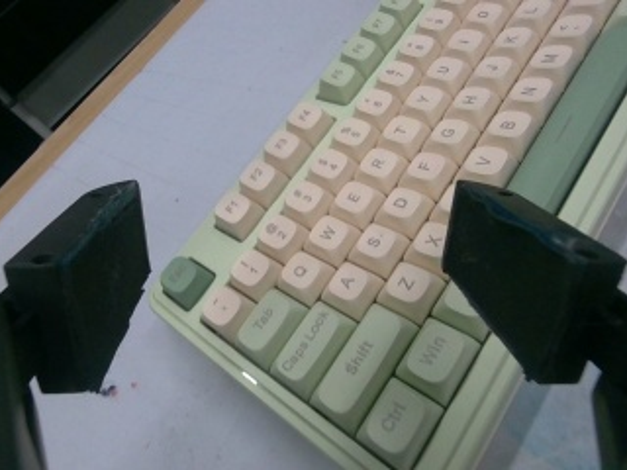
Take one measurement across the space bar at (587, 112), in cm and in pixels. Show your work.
Real size ≈ 1.7 cm
Endpoints: (563, 98), (605, 123)
Size in the image = √((605 - 563)² + (123 - 98)²) = 49 px
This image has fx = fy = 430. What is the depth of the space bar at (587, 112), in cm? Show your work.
Distance = focal length · real size / size in the image = 430 · 1.7 / 49 = 14.9 cm
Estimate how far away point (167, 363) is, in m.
0.207
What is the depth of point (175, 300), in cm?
18.3
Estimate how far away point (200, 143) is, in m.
0.294
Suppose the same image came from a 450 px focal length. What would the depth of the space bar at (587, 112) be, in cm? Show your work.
Distance = focal length · real size / size in the image = 450 · 1.7 / 49 = 15.6 cm
